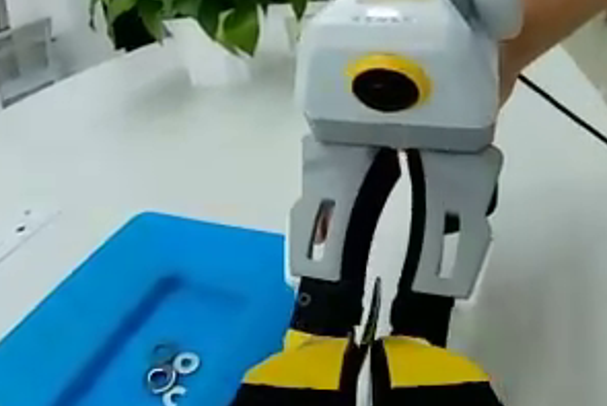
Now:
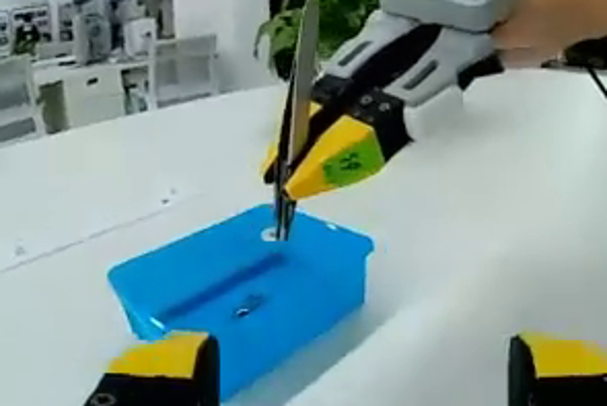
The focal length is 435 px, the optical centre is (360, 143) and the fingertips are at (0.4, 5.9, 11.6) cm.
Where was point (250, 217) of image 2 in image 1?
[124, 237]
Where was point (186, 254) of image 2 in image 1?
[55, 313]
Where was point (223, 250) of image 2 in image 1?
[101, 293]
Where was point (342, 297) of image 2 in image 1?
[270, 323]
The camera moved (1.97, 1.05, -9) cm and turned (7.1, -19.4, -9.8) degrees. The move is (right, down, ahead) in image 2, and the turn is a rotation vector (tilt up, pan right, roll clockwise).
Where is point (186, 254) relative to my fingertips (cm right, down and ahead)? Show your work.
Match in image 1: (55, 313)
Lens distortion: too large to triangulate
Depth ≈ 31.3 cm
Right of the camera ≈ -13.6 cm
Down from the camera ≈ 8.7 cm
Offset = (right, down, depth) − fingertips = (-13.6, 8.7, 31.3) − (0.4, 5.9, 11.6) = (-14.0, 2.8, 19.7) cm
Would the fingertips close on that exact spot? no
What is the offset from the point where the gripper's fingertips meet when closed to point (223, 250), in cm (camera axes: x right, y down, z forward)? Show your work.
Match in image 1: (101, 293)
Lens distortion: too large to triangulate
Depth ≈ 34.0 cm
Right of the camera ≈ -11.3 cm
Down from the camera ≈ 8.9 cm
Offset = (right, down, depth) − fingertips = (-11.3, 8.9, 34.0) − (0.4, 5.9, 11.6) = (-11.7, 3.0, 22.4) cm
Would the fingertips close on that exact spot? no
